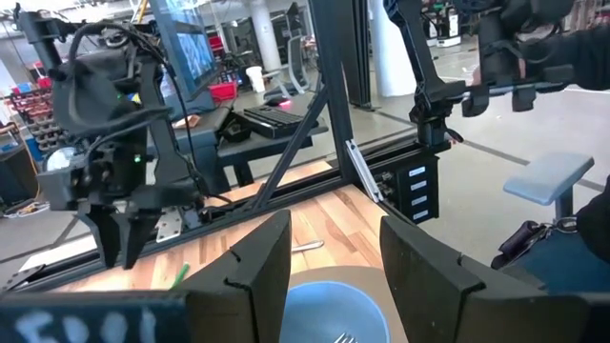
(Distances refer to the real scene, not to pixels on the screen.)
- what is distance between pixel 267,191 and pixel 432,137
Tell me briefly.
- The estimated distance from pixel 432,137 to pixel 267,191 is 42.7cm.
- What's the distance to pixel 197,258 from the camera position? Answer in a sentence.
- From the look of it, pixel 197,258 is 58.8cm from the camera.
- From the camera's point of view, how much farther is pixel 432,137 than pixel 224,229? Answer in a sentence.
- The distance from the camera to pixel 432,137 exceeds that to pixel 224,229 by 10.0cm.
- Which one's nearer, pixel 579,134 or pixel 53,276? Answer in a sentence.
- In the comparison between pixel 579,134 and pixel 53,276, the closer to the camera is pixel 53,276.
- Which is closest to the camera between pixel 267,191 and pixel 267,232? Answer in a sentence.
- Of pixel 267,191 and pixel 267,232, the lower depth value goes to pixel 267,232.
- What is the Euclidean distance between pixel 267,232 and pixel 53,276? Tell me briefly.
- As the crow flies, pixel 267,232 to pixel 53,276 is 73.7cm.
